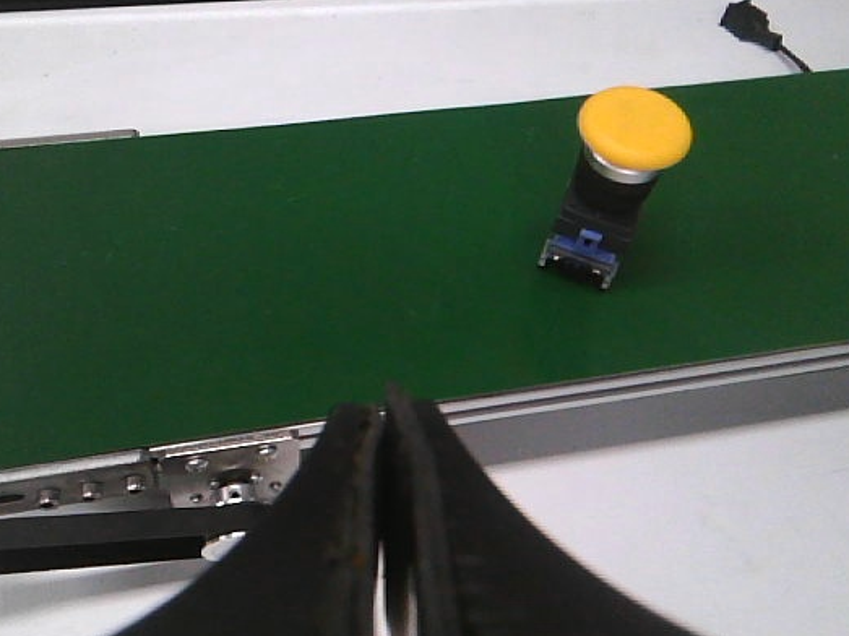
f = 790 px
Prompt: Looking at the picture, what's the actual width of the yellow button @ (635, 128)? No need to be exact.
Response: It measures about 4 cm.

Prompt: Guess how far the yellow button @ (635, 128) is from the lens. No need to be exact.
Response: The camera is 28 cm from the yellow button @ (635, 128).

